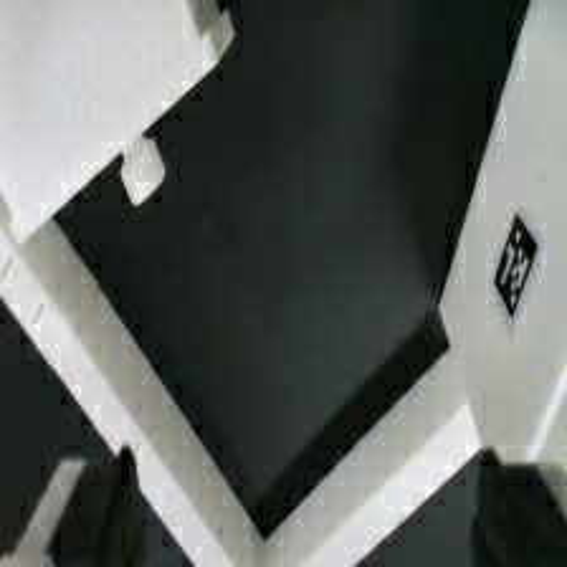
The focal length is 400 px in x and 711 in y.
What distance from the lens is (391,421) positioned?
251 mm

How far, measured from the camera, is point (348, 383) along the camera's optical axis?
25.2 cm

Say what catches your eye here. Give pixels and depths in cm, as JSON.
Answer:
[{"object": "tray", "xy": [89, 89], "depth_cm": 17.1}]

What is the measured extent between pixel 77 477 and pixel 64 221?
0.184 m

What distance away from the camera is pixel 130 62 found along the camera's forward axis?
6.59 inches

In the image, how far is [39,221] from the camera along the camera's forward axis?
18.9 cm

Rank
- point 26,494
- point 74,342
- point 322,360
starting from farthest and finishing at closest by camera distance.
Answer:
point 26,494 → point 322,360 → point 74,342

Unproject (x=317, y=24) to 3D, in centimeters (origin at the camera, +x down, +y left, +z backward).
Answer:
(-7.1, -1.5, -19.8)

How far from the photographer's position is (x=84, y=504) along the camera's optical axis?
0.236 feet

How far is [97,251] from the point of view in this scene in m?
0.237

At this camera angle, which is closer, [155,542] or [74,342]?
[74,342]

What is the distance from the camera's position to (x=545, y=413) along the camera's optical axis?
0.477 ft

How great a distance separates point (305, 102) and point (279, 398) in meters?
0.109

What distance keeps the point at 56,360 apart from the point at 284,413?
13.4 cm

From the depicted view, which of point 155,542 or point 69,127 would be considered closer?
point 69,127

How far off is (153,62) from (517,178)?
0.162 meters

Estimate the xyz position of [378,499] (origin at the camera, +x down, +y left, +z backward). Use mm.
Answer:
(74, -54, -239)

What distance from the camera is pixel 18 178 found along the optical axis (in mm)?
183
